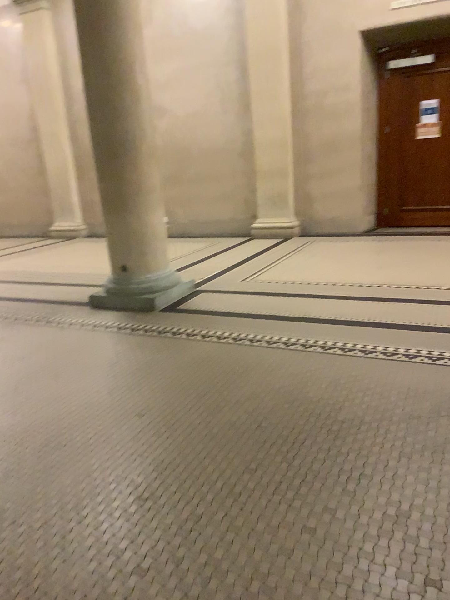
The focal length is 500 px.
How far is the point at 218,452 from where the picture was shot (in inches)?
85.0

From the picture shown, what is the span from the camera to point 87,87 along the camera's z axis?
4.05 metres

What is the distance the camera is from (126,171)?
4223 millimetres

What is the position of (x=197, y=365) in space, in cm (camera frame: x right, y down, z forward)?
(-17, 45, 313)

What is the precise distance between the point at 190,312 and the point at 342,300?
1.27 meters

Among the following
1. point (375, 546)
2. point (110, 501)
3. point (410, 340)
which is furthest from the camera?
point (410, 340)

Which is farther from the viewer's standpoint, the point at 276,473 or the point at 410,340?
the point at 410,340

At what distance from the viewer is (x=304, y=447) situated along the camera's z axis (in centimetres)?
214

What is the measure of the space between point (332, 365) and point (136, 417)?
120 cm

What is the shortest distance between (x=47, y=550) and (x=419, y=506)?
128cm

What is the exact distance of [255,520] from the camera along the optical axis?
1729mm

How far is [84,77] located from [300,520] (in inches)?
146

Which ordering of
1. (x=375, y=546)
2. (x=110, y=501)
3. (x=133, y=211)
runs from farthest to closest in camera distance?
(x=133, y=211) > (x=110, y=501) > (x=375, y=546)

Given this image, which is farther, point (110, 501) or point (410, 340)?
point (410, 340)

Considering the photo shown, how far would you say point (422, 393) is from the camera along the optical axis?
2510 mm

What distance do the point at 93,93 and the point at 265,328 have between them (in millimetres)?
2326

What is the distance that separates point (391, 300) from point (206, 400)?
203 cm

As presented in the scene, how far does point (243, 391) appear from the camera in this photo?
273 cm

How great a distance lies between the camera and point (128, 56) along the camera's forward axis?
158 inches

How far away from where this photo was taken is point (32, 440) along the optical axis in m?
2.38

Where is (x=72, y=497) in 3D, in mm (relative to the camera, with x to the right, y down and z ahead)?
(-586, 788, 1934)

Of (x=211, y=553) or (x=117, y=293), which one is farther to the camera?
(x=117, y=293)

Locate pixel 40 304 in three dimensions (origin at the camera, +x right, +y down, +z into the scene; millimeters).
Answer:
(-1715, 105, 4652)
